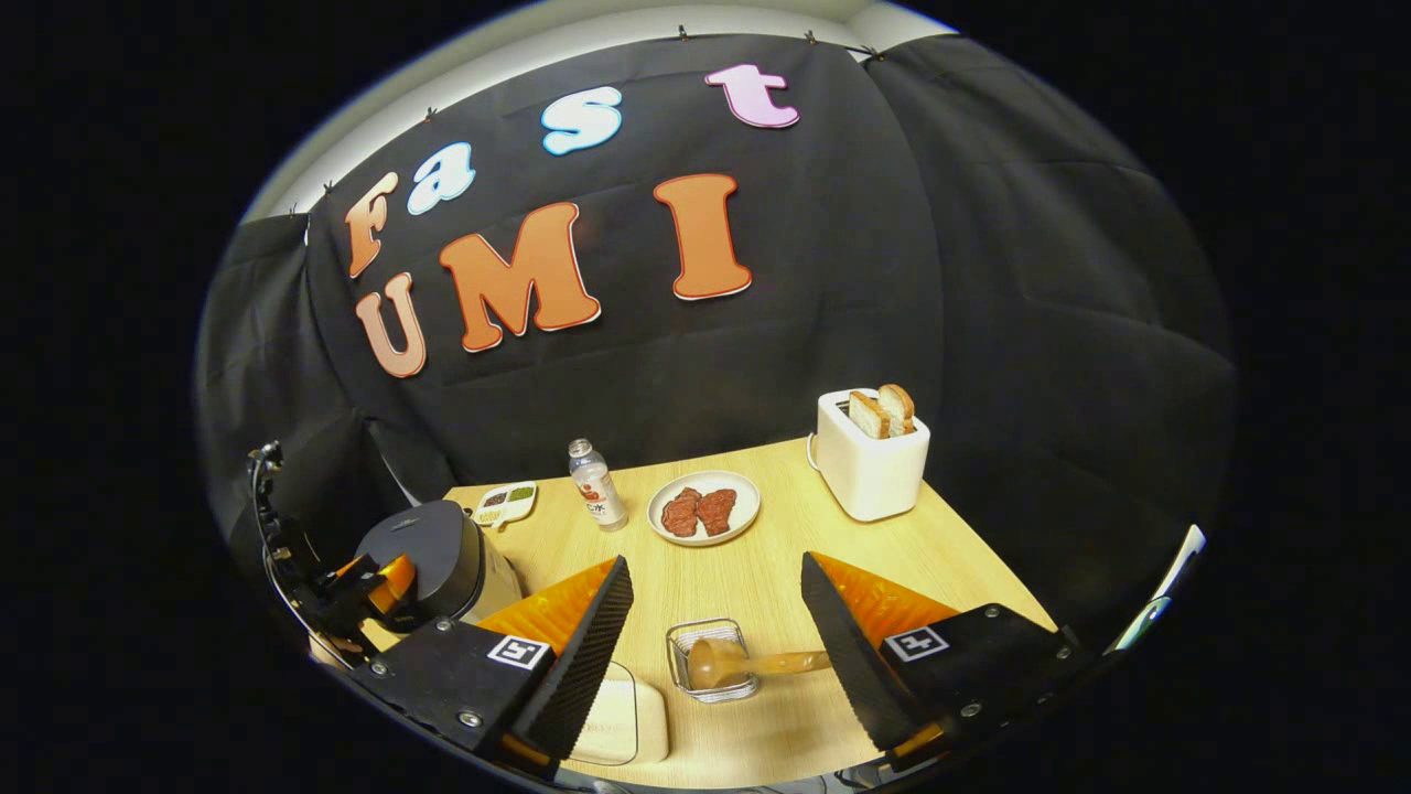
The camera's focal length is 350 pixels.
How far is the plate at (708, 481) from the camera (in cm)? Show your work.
Physical size ≈ 19.2 cm
Edge pixels: (649, 522), (759, 495)
Size in the image = √((759 - 649)² + (522 - 495)²) = 113 px
Depth = focal length × physical size / size in the image = 350 × 19.2 / 113 = 59.5 cm
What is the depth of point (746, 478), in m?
0.60
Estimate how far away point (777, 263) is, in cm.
64.8
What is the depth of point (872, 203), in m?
0.60
